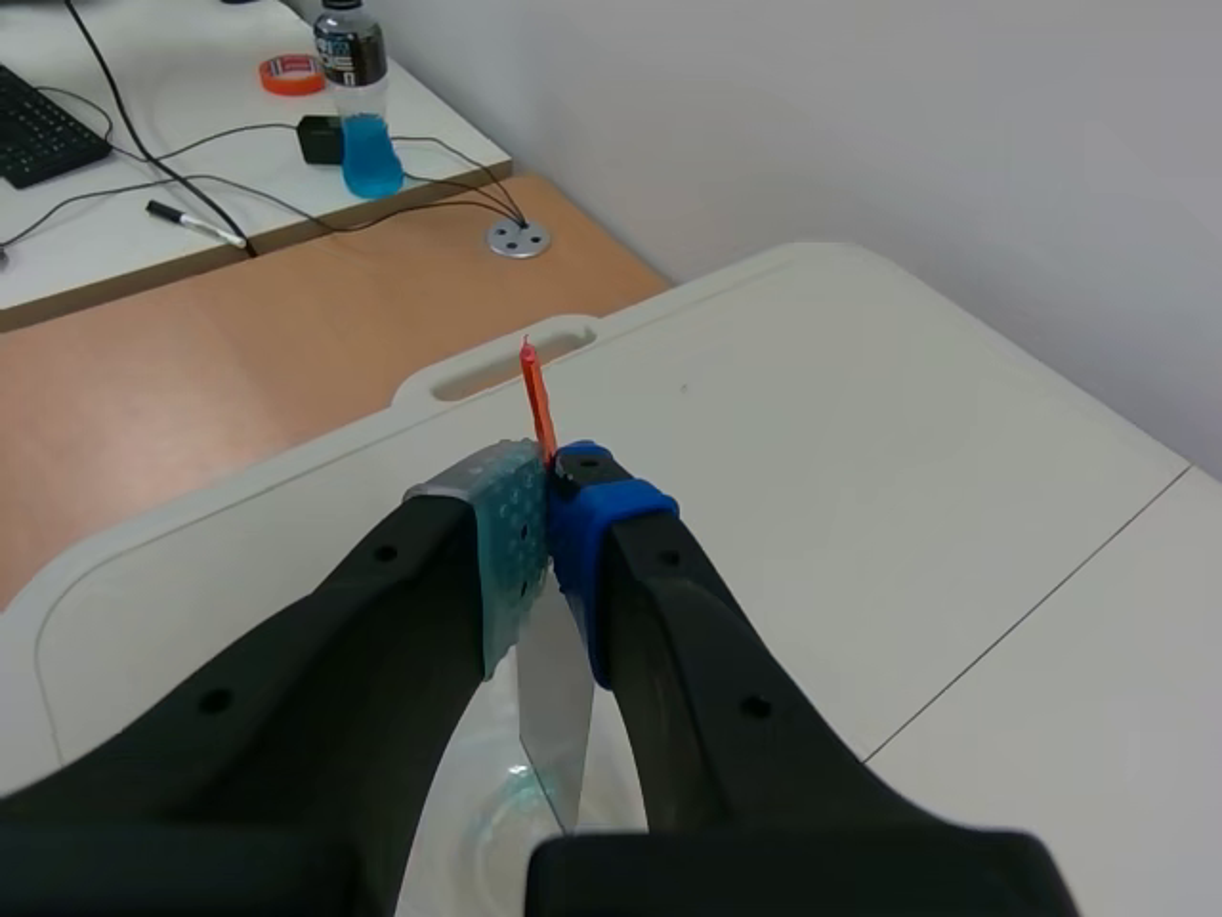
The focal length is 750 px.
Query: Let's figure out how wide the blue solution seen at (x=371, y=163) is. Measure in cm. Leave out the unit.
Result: 5.8
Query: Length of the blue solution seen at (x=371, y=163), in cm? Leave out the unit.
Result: 9.0
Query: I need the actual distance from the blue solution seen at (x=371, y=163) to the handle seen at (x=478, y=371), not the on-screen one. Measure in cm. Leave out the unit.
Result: 56.9
